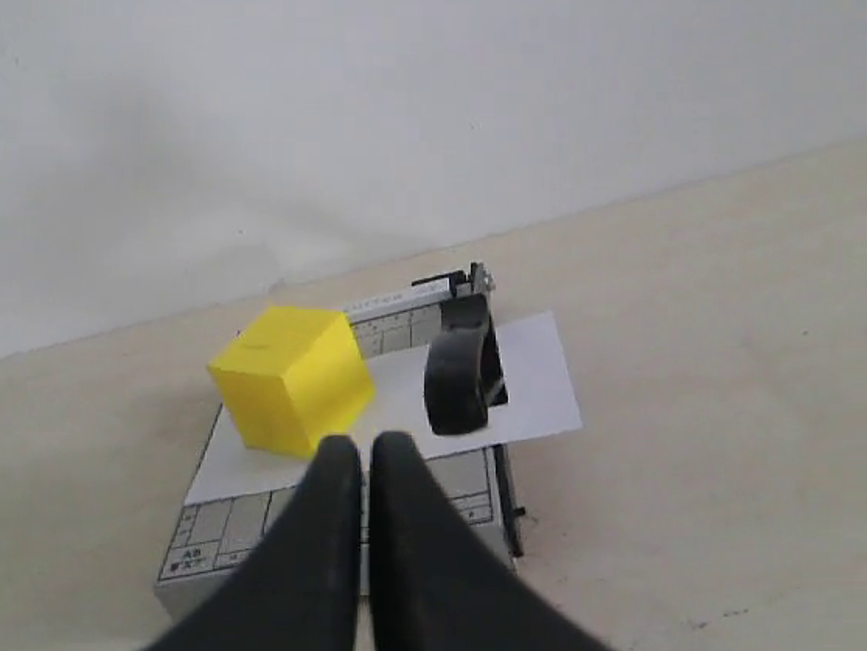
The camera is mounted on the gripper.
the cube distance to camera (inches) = 15.7
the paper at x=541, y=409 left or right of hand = right
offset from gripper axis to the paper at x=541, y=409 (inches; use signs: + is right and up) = [3.6, -5.0]
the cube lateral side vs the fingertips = left
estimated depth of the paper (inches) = 15.5
